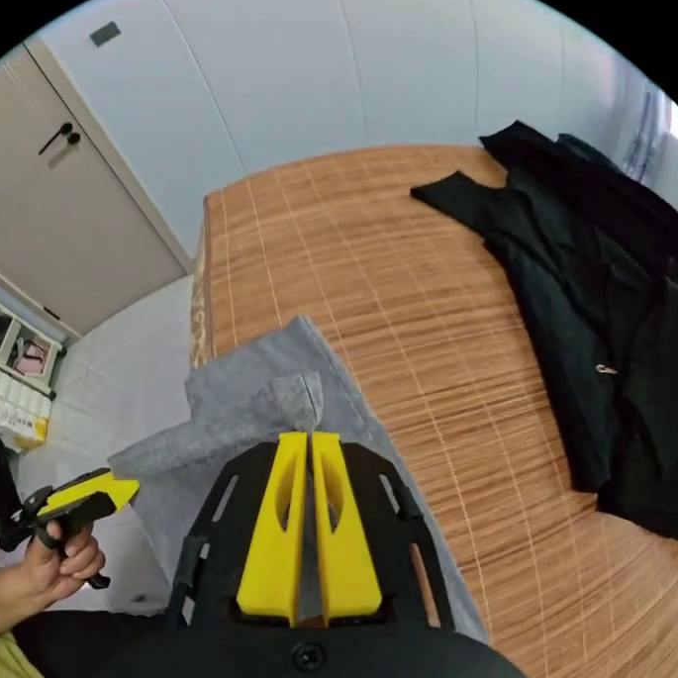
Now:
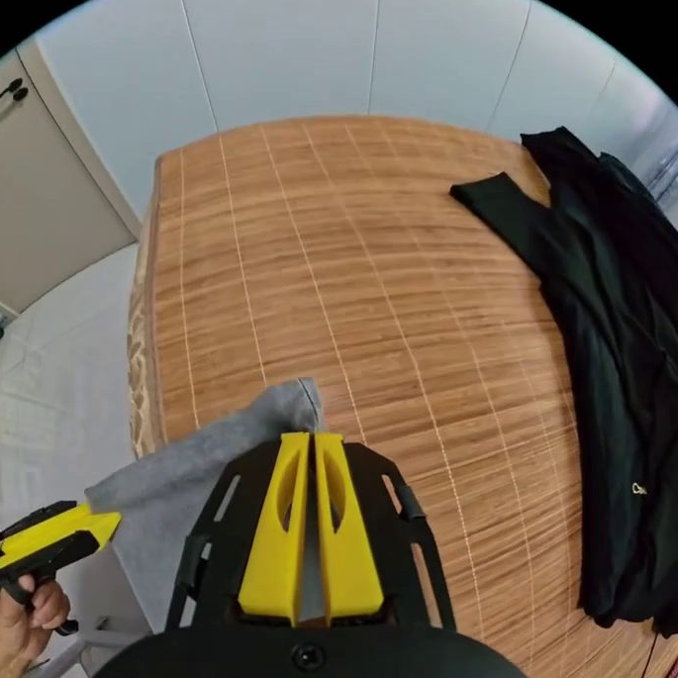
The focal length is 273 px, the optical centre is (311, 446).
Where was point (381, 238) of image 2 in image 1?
[355, 232]
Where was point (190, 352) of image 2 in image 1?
[232, 304]
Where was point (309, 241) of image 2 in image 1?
[308, 240]
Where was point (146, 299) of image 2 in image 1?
[205, 281]
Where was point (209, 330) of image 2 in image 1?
[244, 291]
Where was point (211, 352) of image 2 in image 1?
[245, 302]
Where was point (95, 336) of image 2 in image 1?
[152, 352]
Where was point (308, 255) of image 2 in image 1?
[307, 247]
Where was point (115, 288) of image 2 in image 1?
[170, 313]
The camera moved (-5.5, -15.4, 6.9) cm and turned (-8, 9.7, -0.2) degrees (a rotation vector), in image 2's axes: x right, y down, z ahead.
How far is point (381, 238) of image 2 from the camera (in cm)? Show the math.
In image 1: (355, 232)
Lens distortion: too large to triangulate
Depth ≈ 22.0 cm
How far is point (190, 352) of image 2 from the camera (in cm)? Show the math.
In image 1: (232, 304)
Lens distortion: too large to triangulate
Depth ≈ 20.5 cm
